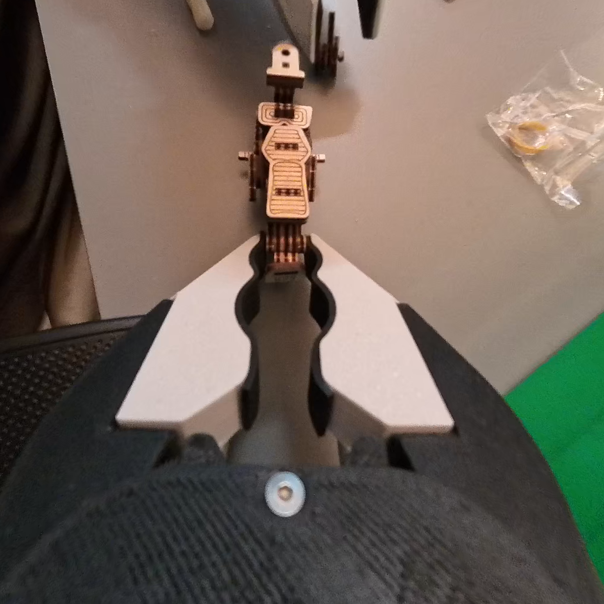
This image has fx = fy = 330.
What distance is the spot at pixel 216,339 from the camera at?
82 mm

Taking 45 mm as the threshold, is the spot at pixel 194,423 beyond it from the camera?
Yes

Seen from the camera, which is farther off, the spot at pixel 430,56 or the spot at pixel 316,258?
The spot at pixel 430,56

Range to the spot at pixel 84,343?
125 mm

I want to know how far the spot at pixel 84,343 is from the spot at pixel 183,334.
68 mm

